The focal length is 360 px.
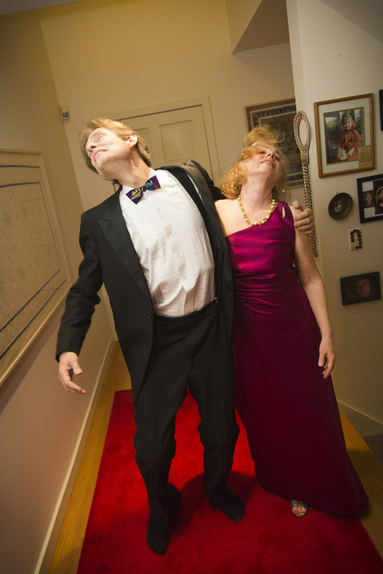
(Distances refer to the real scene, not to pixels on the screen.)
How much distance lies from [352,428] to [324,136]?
5.46 ft

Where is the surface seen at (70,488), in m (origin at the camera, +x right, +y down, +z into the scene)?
(-0.68, 1.12, 2.08)

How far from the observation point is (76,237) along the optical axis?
3.19 meters

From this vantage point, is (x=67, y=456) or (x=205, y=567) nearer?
(x=205, y=567)

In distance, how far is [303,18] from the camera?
1765mm

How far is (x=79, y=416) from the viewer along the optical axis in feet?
8.10

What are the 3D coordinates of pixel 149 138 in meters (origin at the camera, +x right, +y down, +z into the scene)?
(-0.40, -1.42, 3.42)

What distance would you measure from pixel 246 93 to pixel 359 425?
292cm

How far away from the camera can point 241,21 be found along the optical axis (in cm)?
283

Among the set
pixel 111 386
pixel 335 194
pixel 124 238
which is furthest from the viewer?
pixel 111 386

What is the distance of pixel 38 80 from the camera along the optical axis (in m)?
2.79

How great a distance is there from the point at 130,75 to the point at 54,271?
2.12 m

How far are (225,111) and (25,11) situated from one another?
5.79 feet

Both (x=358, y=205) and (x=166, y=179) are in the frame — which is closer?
(x=166, y=179)

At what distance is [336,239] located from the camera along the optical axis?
2076 mm

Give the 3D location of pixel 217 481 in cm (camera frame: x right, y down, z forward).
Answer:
(12, 88, 169)

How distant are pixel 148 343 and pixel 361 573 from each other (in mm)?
1195

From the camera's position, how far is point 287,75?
10.9 feet

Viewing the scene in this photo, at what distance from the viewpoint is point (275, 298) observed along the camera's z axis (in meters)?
1.48

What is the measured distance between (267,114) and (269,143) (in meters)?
2.23

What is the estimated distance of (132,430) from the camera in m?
2.52

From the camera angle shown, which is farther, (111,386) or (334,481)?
(111,386)

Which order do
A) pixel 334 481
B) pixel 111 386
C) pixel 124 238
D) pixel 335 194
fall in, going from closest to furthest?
pixel 124 238 < pixel 334 481 < pixel 335 194 < pixel 111 386
